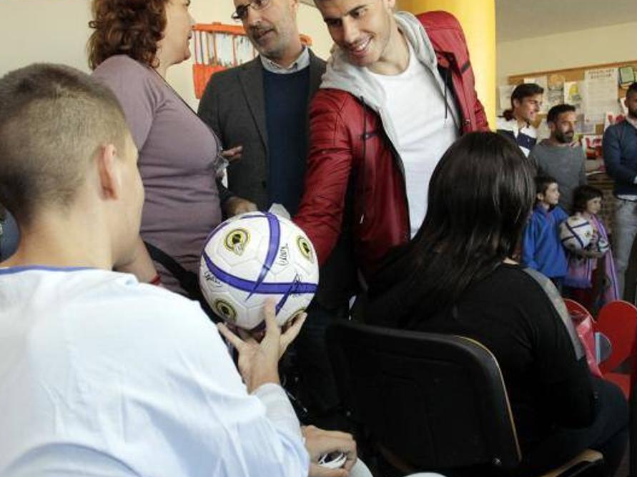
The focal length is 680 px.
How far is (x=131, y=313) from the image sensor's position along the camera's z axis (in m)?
0.71

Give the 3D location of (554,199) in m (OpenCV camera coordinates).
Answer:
(1.84, -0.31, 5.51)

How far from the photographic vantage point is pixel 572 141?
21.3 ft

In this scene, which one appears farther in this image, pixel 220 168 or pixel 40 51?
pixel 40 51

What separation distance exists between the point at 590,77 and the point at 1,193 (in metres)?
8.86

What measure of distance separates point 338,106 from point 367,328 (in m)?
0.79

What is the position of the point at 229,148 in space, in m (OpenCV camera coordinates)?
(-0.32, -0.32, 2.37)

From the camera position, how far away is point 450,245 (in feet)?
5.13

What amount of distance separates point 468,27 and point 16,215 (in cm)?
378

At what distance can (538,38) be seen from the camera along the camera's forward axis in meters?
9.03

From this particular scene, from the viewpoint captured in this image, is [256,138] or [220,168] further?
[256,138]

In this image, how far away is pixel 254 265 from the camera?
147 cm

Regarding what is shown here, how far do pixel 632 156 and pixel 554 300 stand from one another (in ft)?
18.3

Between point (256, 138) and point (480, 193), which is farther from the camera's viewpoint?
point (256, 138)

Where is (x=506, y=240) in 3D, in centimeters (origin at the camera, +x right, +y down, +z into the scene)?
(42, 0, 157)

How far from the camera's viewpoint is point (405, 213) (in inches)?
82.7

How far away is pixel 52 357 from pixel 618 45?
29.6 ft

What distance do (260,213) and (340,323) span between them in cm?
32

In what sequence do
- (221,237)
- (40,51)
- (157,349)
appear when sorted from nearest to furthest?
(157,349)
(221,237)
(40,51)

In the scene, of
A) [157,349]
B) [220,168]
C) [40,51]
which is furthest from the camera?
[40,51]

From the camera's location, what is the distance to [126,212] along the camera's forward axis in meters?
0.91

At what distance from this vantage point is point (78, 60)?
11.0 feet

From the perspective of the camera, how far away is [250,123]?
233cm
